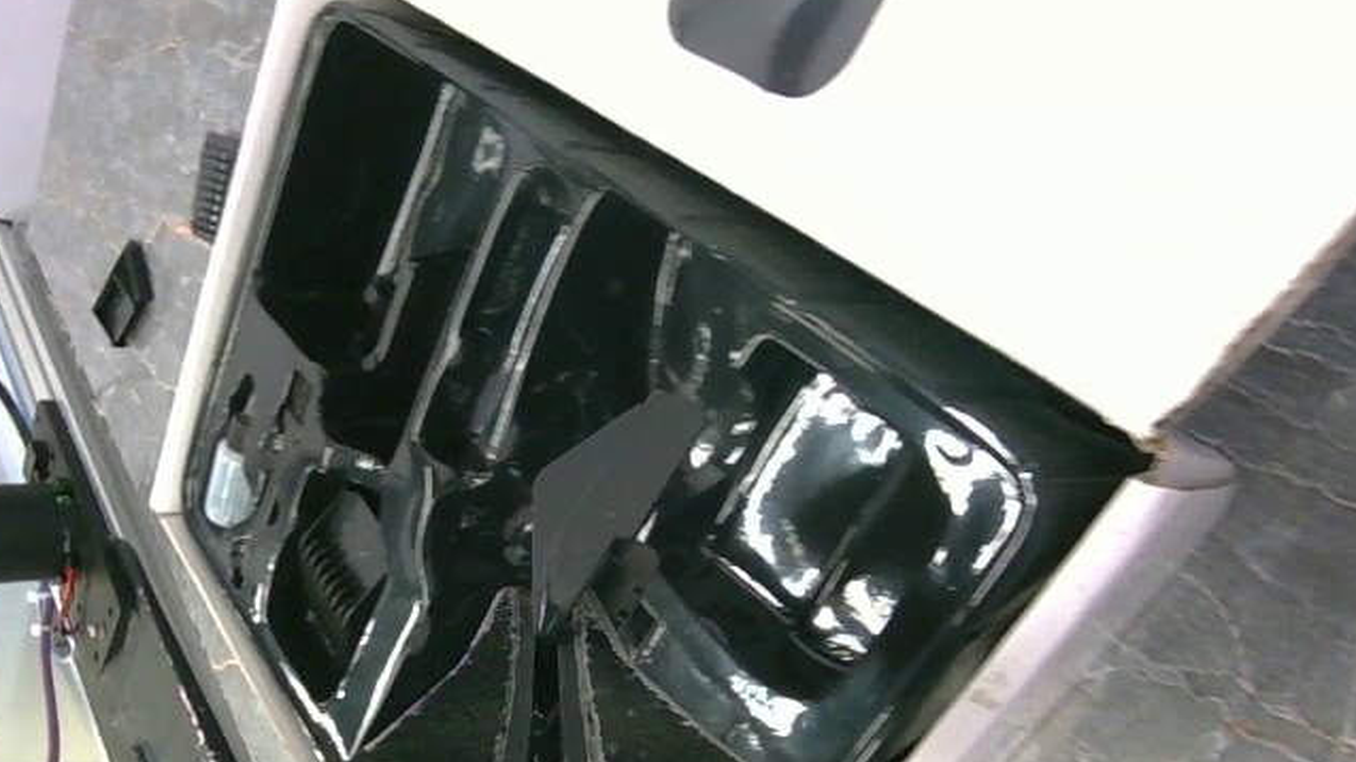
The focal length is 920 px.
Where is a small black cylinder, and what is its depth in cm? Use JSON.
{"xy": [9, 514], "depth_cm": 55.2}
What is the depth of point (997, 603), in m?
0.138
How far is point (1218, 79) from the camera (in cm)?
11.2
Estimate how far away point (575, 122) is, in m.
0.207
